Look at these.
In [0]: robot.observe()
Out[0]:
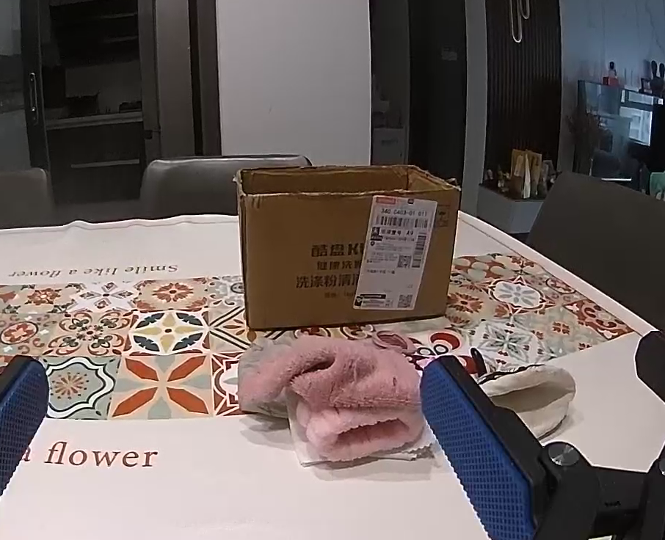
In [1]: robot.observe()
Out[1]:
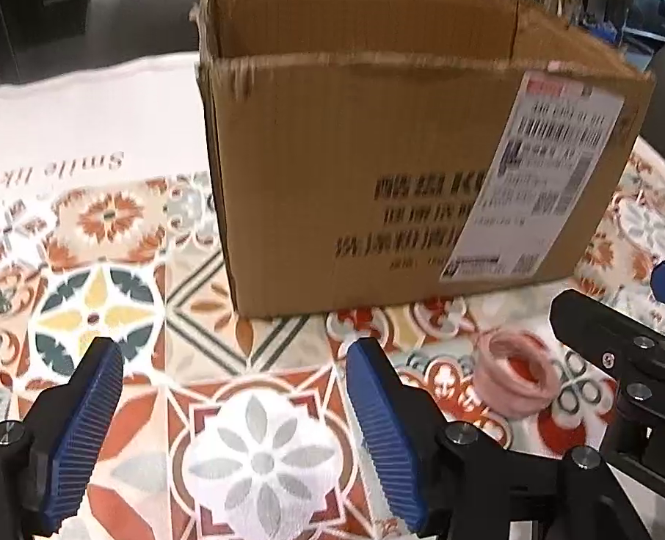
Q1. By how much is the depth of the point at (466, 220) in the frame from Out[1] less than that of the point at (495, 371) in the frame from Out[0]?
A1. 0.21 meters

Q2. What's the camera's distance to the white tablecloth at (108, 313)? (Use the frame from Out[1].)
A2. 0.25 meters

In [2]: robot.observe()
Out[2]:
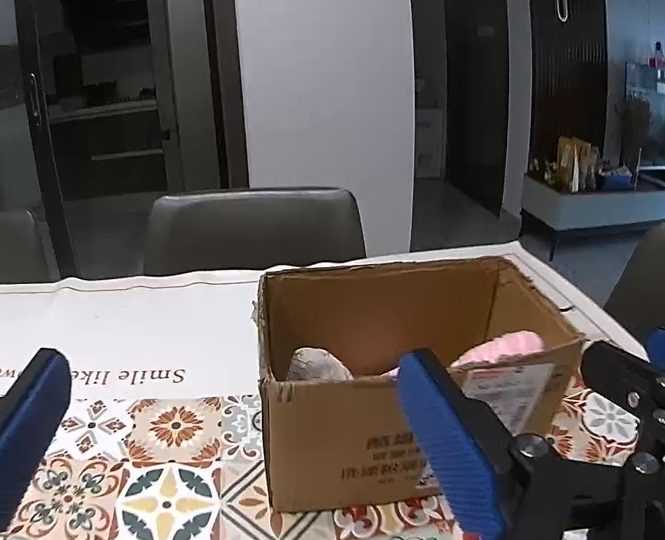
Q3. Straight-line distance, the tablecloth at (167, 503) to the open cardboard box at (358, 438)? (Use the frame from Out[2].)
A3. 0.18 meters

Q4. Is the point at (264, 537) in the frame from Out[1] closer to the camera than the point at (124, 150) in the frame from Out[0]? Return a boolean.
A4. true

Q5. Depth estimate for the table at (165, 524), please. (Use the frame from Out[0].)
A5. 0.25 meters

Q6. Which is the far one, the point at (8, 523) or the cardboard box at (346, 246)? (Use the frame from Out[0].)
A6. the cardboard box at (346, 246)

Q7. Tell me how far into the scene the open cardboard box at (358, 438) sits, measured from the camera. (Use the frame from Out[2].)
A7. 0.29 meters

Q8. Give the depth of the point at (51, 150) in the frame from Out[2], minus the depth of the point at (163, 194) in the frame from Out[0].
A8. 0.49 meters

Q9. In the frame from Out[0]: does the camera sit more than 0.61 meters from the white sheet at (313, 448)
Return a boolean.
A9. false

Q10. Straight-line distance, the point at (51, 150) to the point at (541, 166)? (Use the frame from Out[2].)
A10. 2.51 meters

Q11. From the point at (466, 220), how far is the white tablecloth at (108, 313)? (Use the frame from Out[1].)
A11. 0.21 meters

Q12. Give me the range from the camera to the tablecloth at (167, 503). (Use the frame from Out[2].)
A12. 0.33 meters

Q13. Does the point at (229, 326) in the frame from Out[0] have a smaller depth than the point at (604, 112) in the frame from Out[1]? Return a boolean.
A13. false

